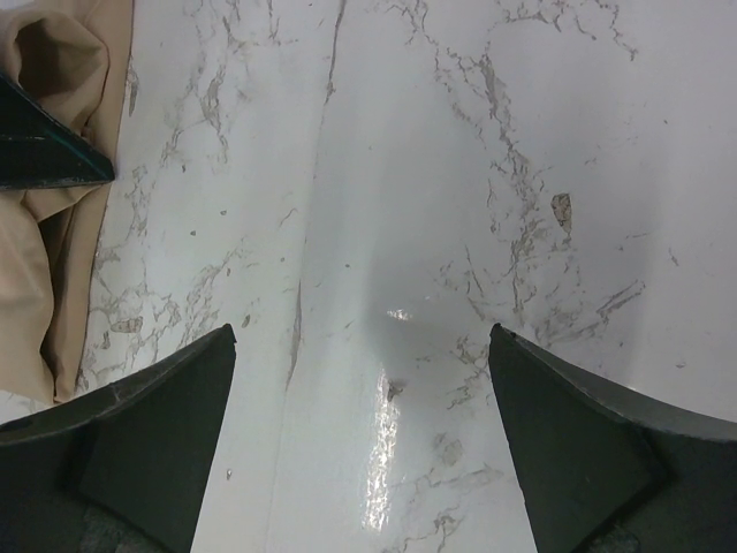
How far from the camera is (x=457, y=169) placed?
190 millimetres

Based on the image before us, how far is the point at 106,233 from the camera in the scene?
0.273 meters

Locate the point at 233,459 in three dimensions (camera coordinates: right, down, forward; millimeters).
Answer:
(-68, 93, 228)

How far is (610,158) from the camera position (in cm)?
16.7

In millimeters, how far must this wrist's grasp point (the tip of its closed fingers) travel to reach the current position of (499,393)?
47

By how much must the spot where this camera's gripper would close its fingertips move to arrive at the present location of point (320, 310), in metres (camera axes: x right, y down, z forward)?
(-0.020, -0.005, 0.063)

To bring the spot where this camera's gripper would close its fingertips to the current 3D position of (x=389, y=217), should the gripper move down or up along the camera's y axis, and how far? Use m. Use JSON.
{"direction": "up", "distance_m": 0.048}

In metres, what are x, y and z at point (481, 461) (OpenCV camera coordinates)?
(0.047, 0.074, 0.180)

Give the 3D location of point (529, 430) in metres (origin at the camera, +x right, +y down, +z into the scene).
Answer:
(0.042, 0.039, 0.115)

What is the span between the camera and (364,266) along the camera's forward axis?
0.205 meters

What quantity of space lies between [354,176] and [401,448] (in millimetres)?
123

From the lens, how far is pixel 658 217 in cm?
16.0

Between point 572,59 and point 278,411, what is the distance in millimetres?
200

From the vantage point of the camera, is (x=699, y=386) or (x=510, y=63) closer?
(x=699, y=386)

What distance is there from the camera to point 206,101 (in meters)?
0.247

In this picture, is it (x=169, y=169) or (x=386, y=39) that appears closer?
(x=386, y=39)

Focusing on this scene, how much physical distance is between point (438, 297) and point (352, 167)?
72mm

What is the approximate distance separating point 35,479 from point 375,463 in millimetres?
156

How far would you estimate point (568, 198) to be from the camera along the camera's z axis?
0.172 meters

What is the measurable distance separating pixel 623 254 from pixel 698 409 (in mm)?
58

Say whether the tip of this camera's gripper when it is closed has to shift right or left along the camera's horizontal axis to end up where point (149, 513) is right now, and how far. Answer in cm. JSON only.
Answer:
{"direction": "left", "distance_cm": 4.3}

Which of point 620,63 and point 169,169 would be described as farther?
point 169,169

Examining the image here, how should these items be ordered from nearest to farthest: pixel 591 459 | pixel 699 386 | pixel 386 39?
pixel 591 459
pixel 699 386
pixel 386 39

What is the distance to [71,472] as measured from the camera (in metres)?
0.068

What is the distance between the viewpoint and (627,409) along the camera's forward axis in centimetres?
8.1

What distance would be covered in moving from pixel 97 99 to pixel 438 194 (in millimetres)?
211

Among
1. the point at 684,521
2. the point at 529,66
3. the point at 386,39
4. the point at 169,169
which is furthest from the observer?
the point at 169,169
